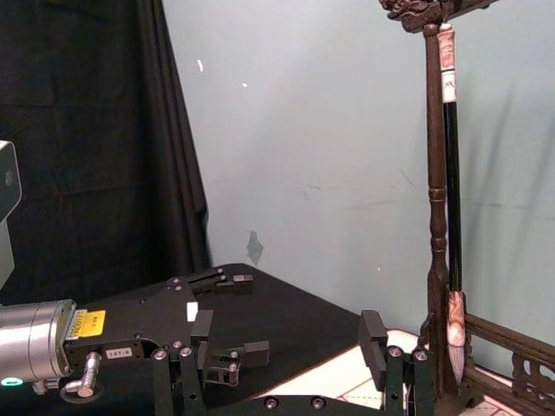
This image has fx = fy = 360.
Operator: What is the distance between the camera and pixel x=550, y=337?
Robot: approximately 332 millimeters
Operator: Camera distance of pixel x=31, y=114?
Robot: approximately 743 millimeters
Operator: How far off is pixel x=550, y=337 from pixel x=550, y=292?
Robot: approximately 43 millimeters
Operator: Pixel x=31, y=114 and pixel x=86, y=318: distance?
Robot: approximately 657 millimeters
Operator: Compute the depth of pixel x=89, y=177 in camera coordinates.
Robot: approximately 827 millimeters
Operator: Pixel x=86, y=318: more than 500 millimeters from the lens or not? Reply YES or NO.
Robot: NO
